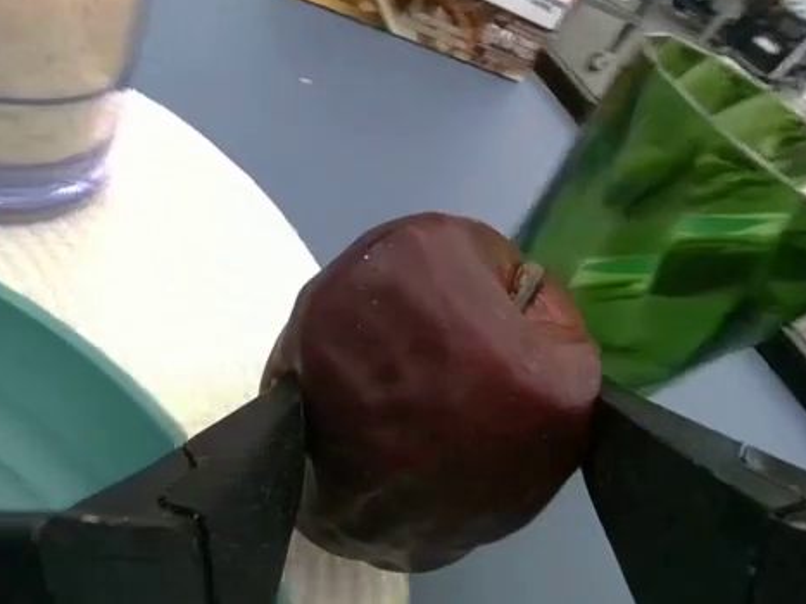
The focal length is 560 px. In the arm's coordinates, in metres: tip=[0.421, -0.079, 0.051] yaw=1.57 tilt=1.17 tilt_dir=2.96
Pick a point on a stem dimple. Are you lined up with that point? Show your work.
Stem dimple: pixel (530, 283)
Going straight down, the gripper lands at: (436, 396)
Gap right in the picture ~ 0.007 m
Gap up in the picture ~ 0.011 m
Picture right, in the arm's axes = (cos(yaw), sin(yaw)) = (cos(1.57), sin(1.57)) = (0.001, 1.000)
Picture up, in the arm's axes = (-sin(yaw), cos(yaw)) = (-1.000, 0.001)
Move = gap right * picture right + gap up * picture up = 0.007 * (0.001, 1.000) + 0.011 * (-1.000, 0.001) = (-0.011, 0.007) m
Target = tip + move = (0.421, -0.079) + (-0.011, 0.007) = (0.410, -0.072) m
Distance to move = sqrt((-0.011)**2 + 0.007**2) = 0.013 m
Lined up (within 0.02 m)? 0.013 < 0.02, so yes
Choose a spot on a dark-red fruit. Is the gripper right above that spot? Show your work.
Dark-red fruit: pixel (444, 411)
Going straight down, the gripper lands at: (436, 396)
Gap right in the picture ~ -0.006 m
Gap up in the picture ~ -0.012 m
Picture right, in the arm's axes = (cos(yaw), sin(yaw)) = (cos(1.57), sin(1.57)) = (0.001, 1.000)
Picture up, in the arm's axes = (-sin(yaw), cos(yaw)) = (-1.000, 0.001)
Move = gap right * picture right + gap up * picture up = -0.006 * (0.001, 1.000) + (-0.012) * (-1.000, 0.001) = (0.012, -0.006) m
Target = tip + move = (0.421, -0.079) + (0.012, -0.006) = (0.433, -0.085) m
Distance to move = sqrt(0.012**2 + (-0.006)**2) = 0.013 m
Lined up (within 0.02 m)? 0.013 < 0.02, so yes
